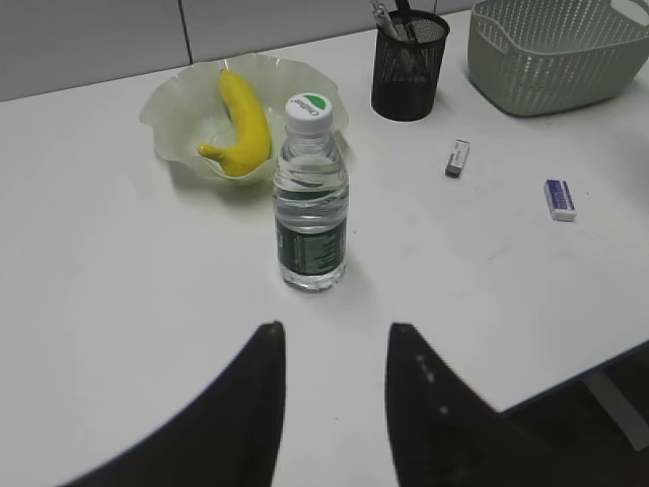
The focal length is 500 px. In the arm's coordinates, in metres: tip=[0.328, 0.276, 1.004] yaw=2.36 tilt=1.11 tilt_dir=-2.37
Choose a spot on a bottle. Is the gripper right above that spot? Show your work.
Bottle: at (311, 203)
Going straight down, the gripper lands: below the image
Error right in the image ≈ -0.009 m
Error up in the image ≈ 0.192 m
Image right, in the arm's axes = (cos(yaw), sin(yaw)) = (cos(2.36), sin(2.36)) = (-0.710, 0.704)
Image up, in the arm's axes = (-sin(yaw), cos(yaw)) = (-0.704, -0.710)
Move = error right × image right + error up × image up = -0.009 × (-0.710, 0.704) + 0.192 × (-0.704, -0.710) = (-0.129, -0.143) m
New position = tip + move = (0.328, 0.276) + (-0.129, -0.143) = (0.199, 0.133) m
Length of the move = √((-0.129)² + (-0.143)²) = 0.193 m
Lined up (within 0.02 m)? 0.193 ≥ 0.02, so no
